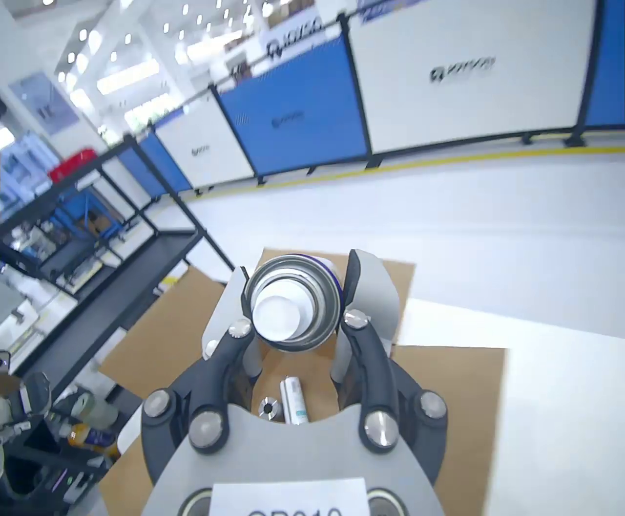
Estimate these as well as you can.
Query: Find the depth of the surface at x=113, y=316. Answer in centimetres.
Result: 65.5
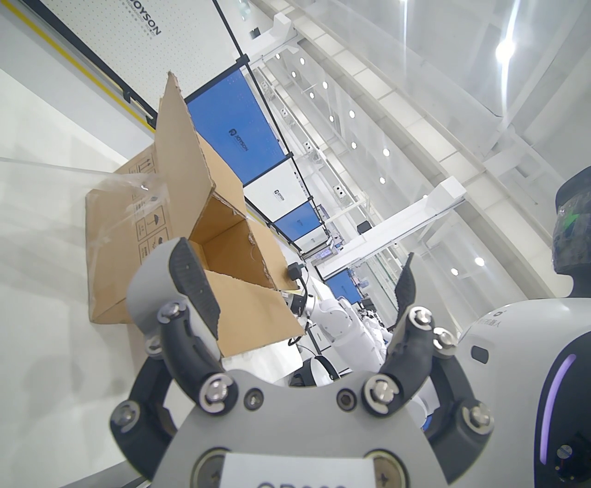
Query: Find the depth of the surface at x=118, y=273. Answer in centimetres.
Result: 30.6
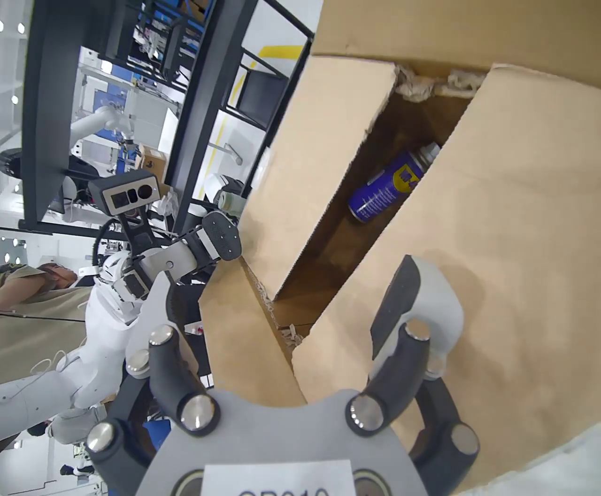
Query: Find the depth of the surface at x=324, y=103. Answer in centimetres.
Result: 18.8
